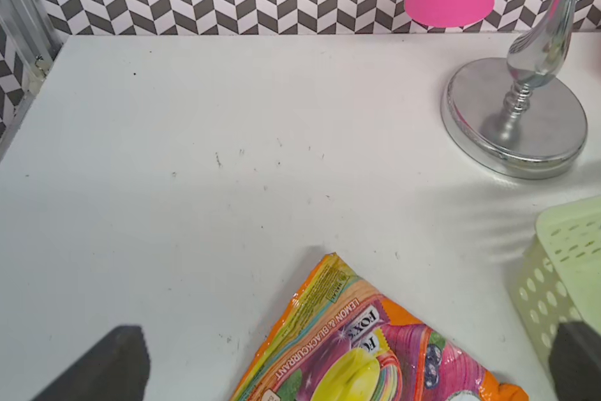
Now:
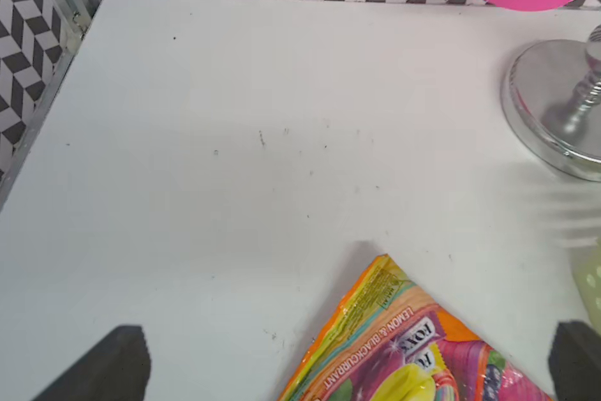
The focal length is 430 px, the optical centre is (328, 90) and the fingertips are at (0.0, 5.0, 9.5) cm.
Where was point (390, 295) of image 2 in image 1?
[338, 289]
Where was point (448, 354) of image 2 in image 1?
[391, 337]
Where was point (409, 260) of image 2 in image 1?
[356, 258]
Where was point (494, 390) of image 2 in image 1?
[435, 367]
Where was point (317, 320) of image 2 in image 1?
[270, 320]
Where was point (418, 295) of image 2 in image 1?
[364, 287]
